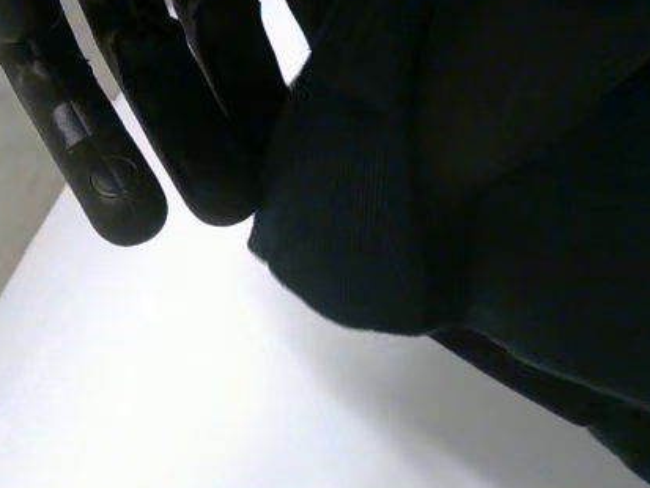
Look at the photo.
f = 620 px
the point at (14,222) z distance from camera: 25.6 inches.
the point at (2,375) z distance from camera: 22.6 inches.
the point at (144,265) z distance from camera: 19.2 inches.
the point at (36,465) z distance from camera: 18.1 inches.
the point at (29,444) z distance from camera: 19.1 inches.
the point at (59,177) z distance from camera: 26.1 inches.
